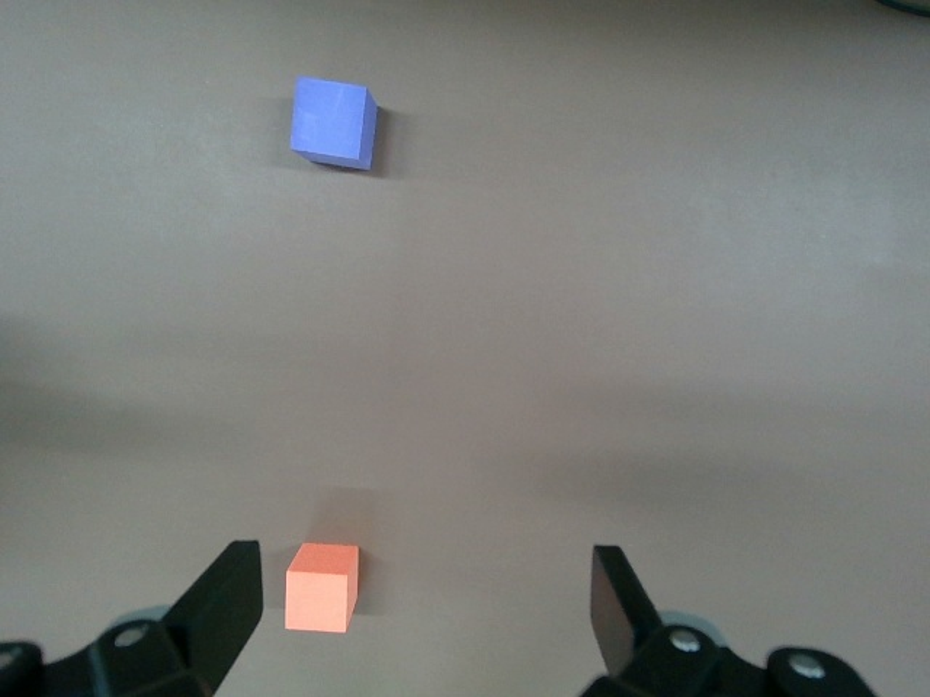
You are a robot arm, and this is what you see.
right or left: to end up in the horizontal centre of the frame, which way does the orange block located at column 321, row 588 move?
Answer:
right
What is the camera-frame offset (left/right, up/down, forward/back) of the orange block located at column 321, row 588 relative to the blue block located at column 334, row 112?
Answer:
left by 1.2 inches, down by 17.0 inches, forward by 2.9 inches
